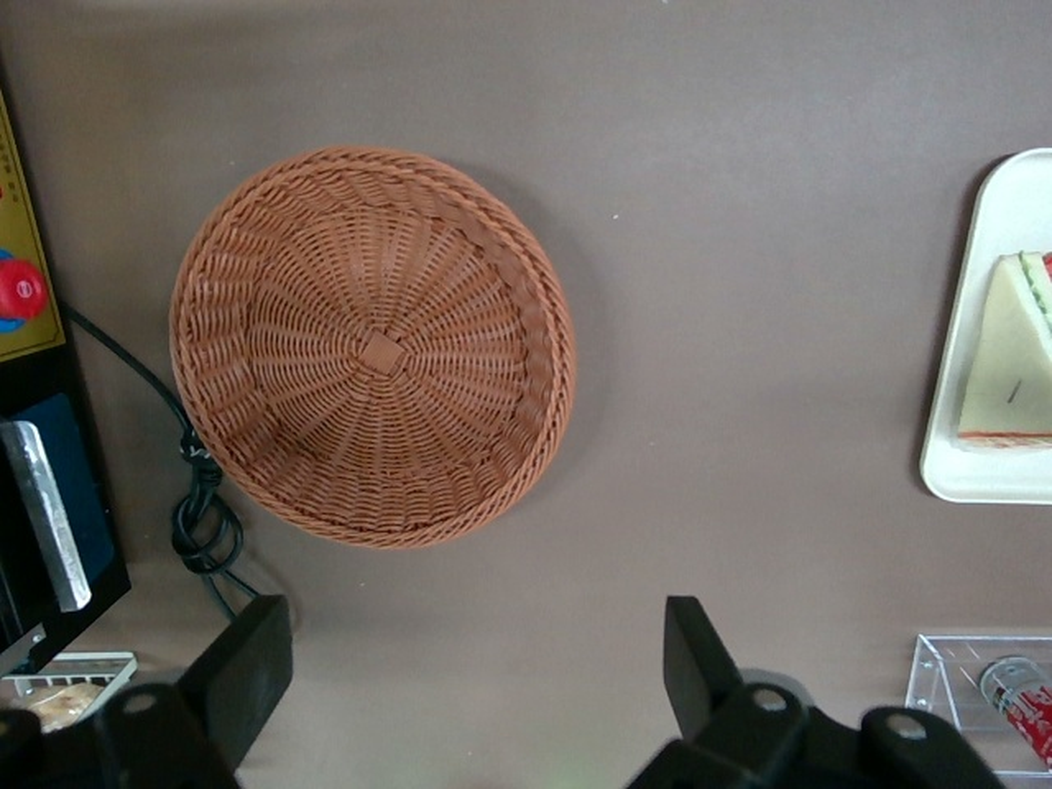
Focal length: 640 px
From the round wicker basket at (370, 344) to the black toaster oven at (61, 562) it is 272 mm.
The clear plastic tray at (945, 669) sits 570 mm from the camera.
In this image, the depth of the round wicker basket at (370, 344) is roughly 483 mm.
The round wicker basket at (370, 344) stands 59 mm high.
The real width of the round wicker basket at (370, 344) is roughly 288 mm.
